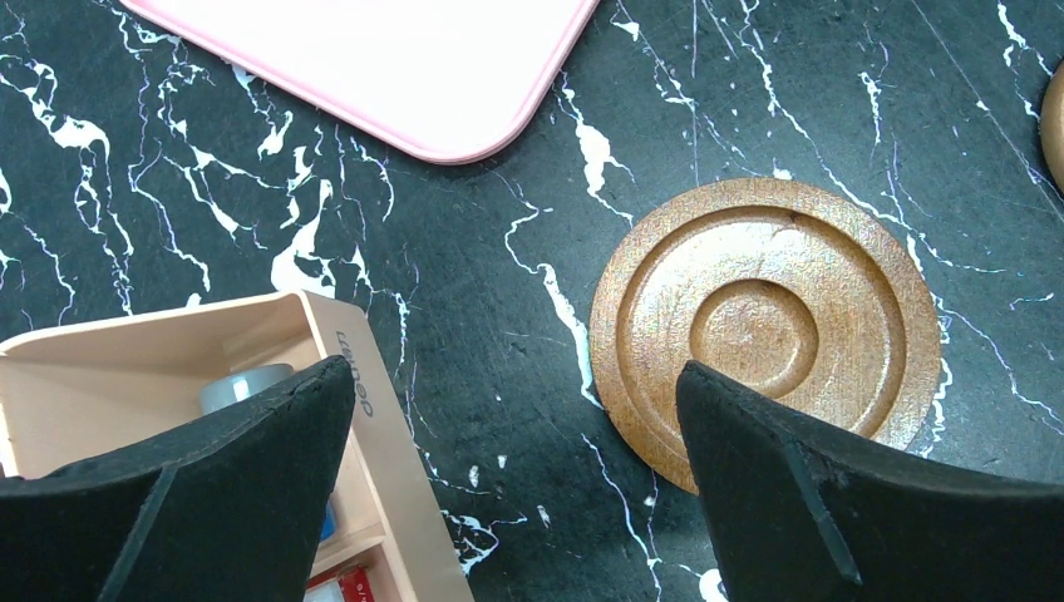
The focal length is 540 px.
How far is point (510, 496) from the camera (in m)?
0.194
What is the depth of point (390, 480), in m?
0.171
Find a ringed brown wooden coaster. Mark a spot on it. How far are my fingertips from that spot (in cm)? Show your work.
Where the fingertips would meet: pixel (513, 371), depth ≈ 14.9 cm
Ringed brown wooden coaster: pixel (763, 282), depth ≈ 18.3 cm
Ahead = object depth − fingertip depth = 18.3 − 14.9 = 3.4 cm
Right of the fingertips ≈ 8.4 cm
Down from the fingertips ≈ -2.6 cm
Straight-line distance = √(ahead² + right² + down²) = √(3.4² + 8.4² + (-2.6)²) = 9.4 cm
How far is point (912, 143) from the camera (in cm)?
18.7
